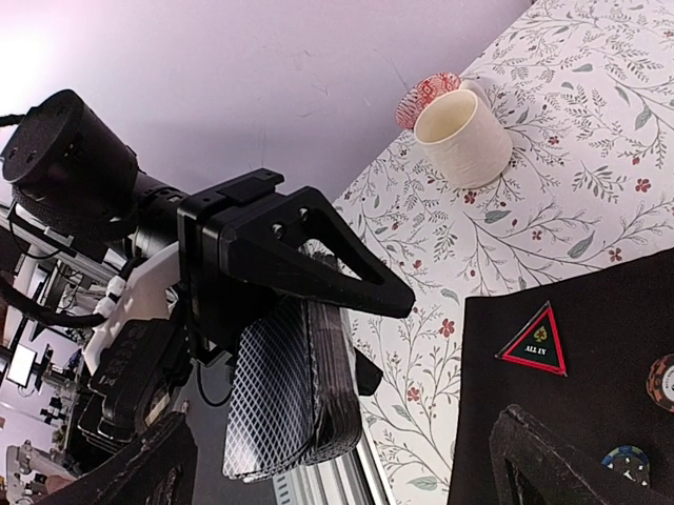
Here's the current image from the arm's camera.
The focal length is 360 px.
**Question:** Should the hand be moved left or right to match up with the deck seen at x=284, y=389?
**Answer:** For the deck seen at x=284, y=389, it's left.

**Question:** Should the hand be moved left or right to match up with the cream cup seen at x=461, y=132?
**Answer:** For the cream cup seen at x=461, y=132, it's right.

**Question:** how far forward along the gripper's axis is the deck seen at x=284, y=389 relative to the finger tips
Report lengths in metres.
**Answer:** 0.03 m.

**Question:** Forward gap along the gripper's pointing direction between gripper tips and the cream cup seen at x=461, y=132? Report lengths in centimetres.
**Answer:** 31 cm from the fingertips.

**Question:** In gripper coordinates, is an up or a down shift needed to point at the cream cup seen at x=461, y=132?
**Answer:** Go up.

